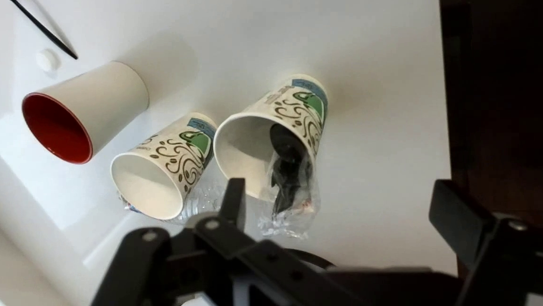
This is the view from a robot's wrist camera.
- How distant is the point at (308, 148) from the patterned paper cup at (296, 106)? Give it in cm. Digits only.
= 4.4
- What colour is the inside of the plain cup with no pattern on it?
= Red
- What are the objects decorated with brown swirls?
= Paper cups
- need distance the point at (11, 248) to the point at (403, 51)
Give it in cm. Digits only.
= 100.0
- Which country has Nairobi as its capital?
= Kenya
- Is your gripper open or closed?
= Open
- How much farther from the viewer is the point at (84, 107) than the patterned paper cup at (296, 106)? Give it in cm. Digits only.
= 6.4
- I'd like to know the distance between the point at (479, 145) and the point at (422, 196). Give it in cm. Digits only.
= 46.4
